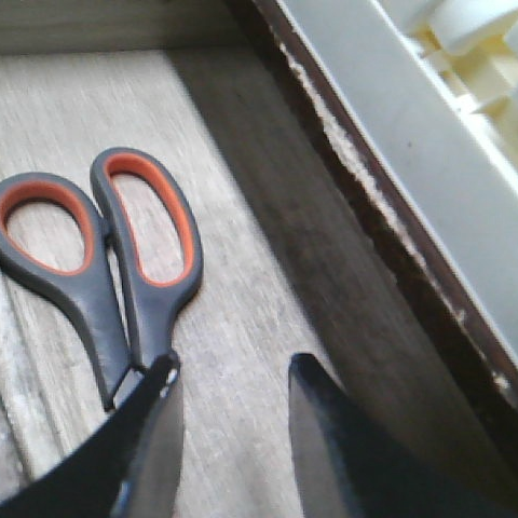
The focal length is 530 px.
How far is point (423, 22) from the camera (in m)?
0.143
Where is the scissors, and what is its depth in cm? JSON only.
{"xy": [100, 253], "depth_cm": 19.3}
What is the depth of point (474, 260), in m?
0.139
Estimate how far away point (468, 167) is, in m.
0.136
